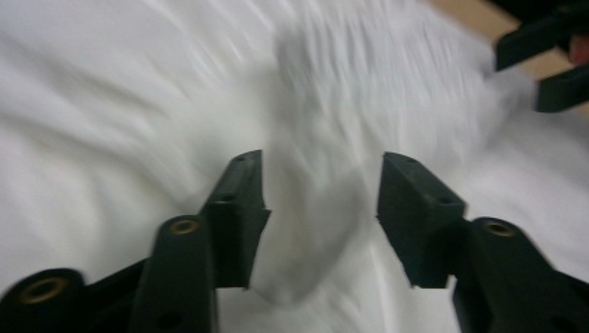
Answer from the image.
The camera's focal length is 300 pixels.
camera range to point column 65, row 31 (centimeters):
20.9
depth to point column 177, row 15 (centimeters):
24.5
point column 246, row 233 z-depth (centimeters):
8.5
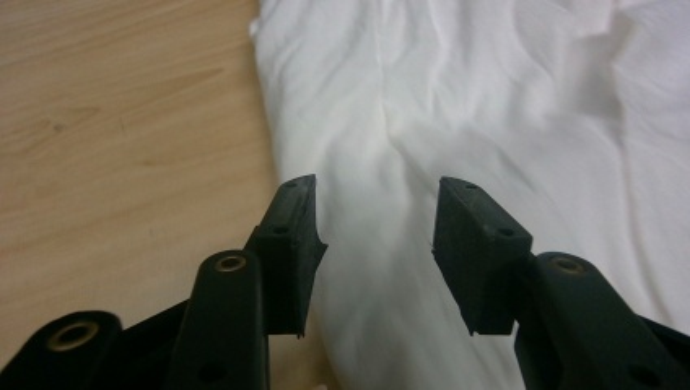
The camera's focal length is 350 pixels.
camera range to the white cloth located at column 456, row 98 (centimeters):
20.1
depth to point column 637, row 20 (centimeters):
22.4
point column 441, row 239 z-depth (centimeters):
10.2
